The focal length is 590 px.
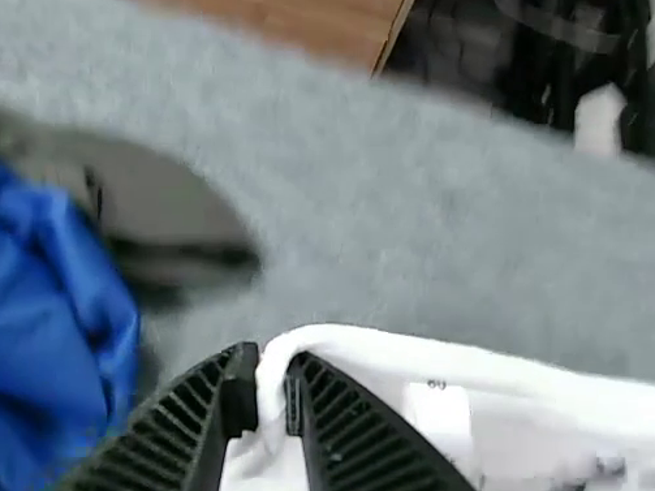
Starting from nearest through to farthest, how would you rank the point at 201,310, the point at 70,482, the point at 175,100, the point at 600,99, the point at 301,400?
the point at 70,482, the point at 301,400, the point at 201,310, the point at 175,100, the point at 600,99

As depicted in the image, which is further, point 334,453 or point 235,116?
point 235,116

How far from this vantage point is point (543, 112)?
1.305m

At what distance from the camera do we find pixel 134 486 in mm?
84

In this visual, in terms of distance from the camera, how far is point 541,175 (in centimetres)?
33.1

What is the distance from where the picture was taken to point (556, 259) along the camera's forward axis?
30.7cm

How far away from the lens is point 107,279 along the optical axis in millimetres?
220

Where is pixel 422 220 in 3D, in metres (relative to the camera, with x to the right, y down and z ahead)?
(0.048, -0.013, 0.306)

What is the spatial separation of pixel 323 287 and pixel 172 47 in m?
0.163

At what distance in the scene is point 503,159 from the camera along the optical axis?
332mm

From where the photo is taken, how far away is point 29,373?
20.3 cm

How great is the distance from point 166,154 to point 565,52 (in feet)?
4.194

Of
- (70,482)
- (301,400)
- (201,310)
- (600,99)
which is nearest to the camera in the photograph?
(70,482)

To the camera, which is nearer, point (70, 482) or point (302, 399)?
point (70, 482)

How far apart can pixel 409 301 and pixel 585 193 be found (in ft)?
0.403

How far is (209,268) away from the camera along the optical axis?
27.3cm

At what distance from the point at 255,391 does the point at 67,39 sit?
27.9 cm

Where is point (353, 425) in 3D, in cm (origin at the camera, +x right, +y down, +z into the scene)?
(0.4, 3.0, 9.9)

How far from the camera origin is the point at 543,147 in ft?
1.115

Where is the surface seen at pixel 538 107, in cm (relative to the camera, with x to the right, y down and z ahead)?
(45.2, -29.6, 132.5)

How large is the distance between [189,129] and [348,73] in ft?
0.318

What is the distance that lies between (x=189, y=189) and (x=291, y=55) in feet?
0.357

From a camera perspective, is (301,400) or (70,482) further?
(301,400)
